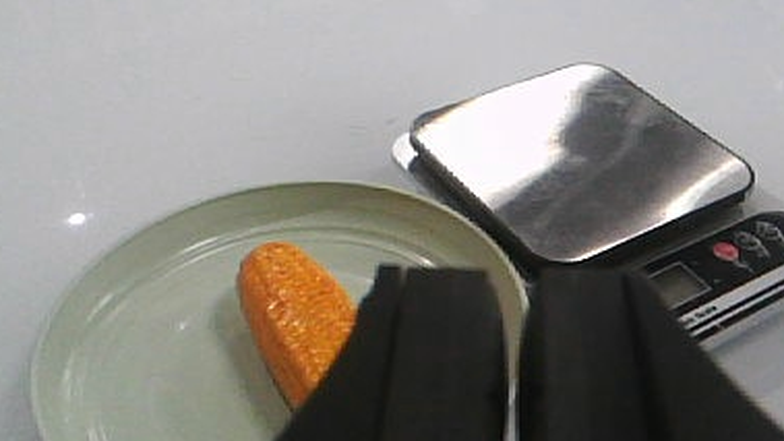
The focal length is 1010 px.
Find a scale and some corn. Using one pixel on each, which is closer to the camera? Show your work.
Scale: at (567, 162), depth ≈ 50.5 cm
Corn: at (296, 307), depth ≈ 40.4 cm
Depths: 40.4 < 50.5
Answer: corn
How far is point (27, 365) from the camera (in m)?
0.43
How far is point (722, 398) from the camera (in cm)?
8.4
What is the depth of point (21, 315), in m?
0.46
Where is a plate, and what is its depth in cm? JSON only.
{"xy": [158, 404], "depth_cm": 40.3}
